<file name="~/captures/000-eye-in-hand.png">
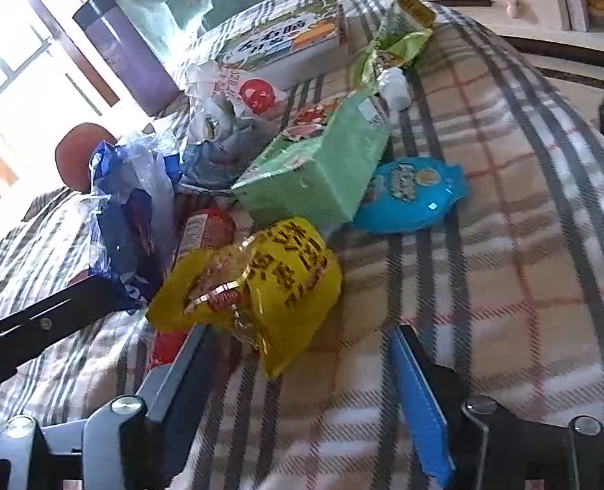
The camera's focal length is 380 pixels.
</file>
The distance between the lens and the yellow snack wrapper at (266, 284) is 133 millimetres.
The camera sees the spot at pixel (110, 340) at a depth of 217 millimetres.
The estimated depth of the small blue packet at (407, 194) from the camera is 161 millimetres.
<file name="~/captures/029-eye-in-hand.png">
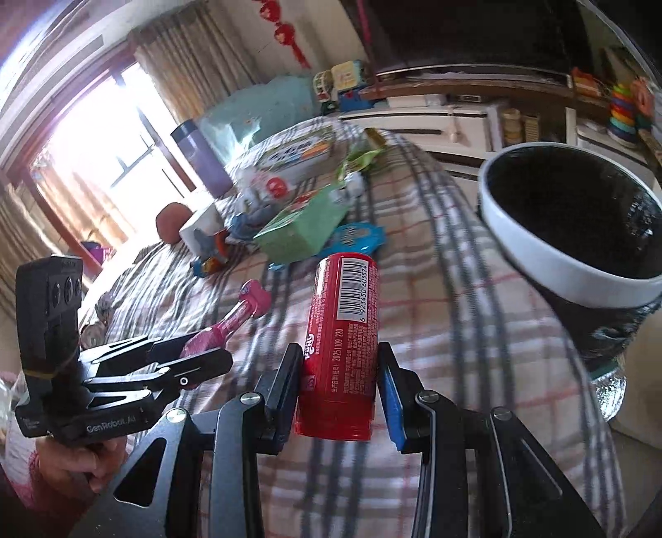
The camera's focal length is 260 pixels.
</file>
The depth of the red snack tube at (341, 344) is 97 millimetres.
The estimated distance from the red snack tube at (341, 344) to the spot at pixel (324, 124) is 600 millimetres.
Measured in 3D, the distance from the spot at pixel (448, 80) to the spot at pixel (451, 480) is 1283 millimetres.
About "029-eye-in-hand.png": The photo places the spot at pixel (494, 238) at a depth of 145 millimetres.
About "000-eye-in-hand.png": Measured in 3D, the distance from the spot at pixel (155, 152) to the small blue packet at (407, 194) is 135 millimetres.
